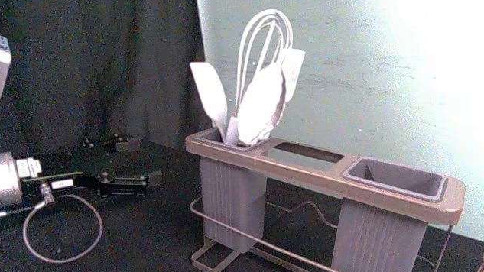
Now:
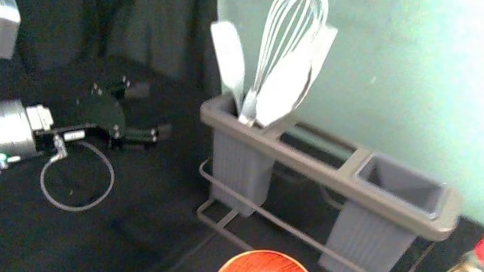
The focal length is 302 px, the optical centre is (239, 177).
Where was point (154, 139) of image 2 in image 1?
[143, 183]
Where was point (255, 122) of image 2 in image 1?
[238, 143]
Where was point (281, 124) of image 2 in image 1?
[266, 144]
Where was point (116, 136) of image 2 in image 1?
[105, 181]
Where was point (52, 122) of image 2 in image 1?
[40, 171]
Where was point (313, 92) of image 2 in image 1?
hidden
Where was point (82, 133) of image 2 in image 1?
[70, 181]
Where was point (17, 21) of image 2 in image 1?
[8, 62]
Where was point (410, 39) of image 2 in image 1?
[385, 89]
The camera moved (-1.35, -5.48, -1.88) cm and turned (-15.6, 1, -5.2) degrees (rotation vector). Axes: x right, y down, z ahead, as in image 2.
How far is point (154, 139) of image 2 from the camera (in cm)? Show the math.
In image 1: (143, 183)
Lens distortion: small
Without the rotation = (143, 183) rotated by (15.6, -1, 5.2) degrees = (137, 89)
Disparity in y = 89 - 139 = -50 px
Pixels from centre = 89 - 177 = -88 px
Depth = (focal length * move down - pixels from centre * move ahead) / disparity = (302 * (-5.48) - (-88) * (-1.88)) / (-50) = (-1654.96 - 165.44) / (-50) = -1820.4 / (-50) = 36.4 cm
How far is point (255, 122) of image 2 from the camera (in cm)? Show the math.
In image 1: (238, 143)
Lens distortion: small
Without the rotation = (238, 143) rotated by (15.6, -1, 5.2) degrees = (240, 55)
Disparity in y = 55 - 122 = -67 px
Pixels from centre = 55 - 177 = -122 px
Depth = (focal length * move down - pixels from centre * move ahead) / disparity = (302 * (-5.48) - (-122) * (-1.88)) / (-67) = (-1654.96 - 229.36) / (-67) = -1884.32 / (-67) = 28.1 cm
